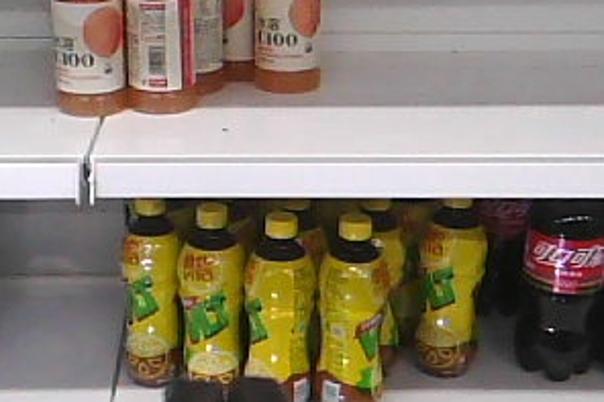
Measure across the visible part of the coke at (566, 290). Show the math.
Actual size ~ 6.9 cm
Edge pixels: (524, 285), (597, 294)
Apparent size = sqrt((597 - 524)**2 + (294 - 285)**2) = 74 px
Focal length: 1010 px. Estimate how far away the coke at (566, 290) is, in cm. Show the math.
Distance = focal length * actual size / apparent size = 1010 * 6.9 / 74 = 94.2 cm
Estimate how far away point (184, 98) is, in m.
0.921
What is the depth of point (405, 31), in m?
1.111
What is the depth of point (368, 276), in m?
0.920
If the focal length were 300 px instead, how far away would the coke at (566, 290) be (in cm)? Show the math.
Distance = focal length * actual size / apparent size = 300 * 6.9 / 74 = 28.0 cm
